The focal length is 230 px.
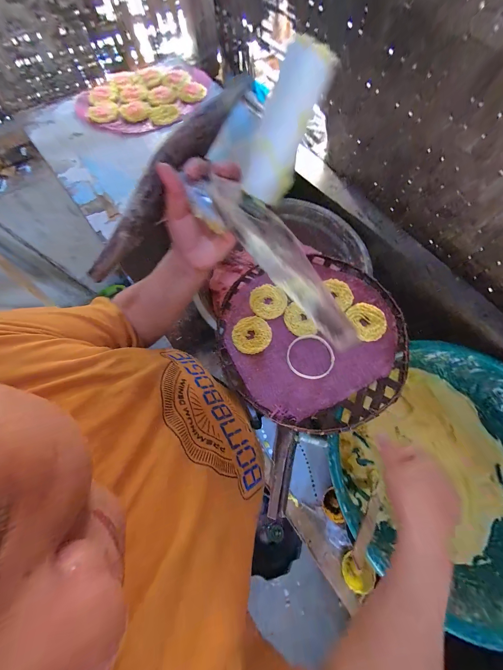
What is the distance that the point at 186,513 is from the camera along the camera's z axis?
201 mm

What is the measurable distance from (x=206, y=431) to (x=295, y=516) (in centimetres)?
40.0

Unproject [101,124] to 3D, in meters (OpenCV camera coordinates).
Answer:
(-0.399, -0.562, 0.619)

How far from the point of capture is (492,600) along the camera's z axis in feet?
1.187

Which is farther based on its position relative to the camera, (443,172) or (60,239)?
(60,239)

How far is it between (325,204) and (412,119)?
23.1cm

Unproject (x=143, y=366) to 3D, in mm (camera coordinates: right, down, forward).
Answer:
(-128, 38, 277)

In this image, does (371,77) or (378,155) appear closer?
(371,77)

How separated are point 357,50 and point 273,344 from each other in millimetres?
715

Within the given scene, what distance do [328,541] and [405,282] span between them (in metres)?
0.730

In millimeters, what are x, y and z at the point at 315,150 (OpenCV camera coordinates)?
(218, -631, 794)

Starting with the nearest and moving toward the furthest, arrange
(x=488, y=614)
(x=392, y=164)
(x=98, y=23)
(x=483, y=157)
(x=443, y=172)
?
(x=488, y=614)
(x=483, y=157)
(x=443, y=172)
(x=392, y=164)
(x=98, y=23)

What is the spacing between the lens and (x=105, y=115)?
63.7cm

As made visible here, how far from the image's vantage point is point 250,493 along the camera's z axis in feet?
0.896

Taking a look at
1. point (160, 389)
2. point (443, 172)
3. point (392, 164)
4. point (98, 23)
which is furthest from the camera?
point (98, 23)

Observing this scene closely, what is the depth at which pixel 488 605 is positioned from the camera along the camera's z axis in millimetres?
353

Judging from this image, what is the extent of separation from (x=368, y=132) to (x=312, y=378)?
0.680 metres

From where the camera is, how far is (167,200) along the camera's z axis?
0.747 feet

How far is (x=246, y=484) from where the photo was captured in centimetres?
27.5

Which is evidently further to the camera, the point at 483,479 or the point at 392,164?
the point at 392,164

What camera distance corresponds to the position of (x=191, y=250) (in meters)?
0.273

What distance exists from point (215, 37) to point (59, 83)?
0.585m

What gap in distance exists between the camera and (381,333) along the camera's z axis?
1.526 feet
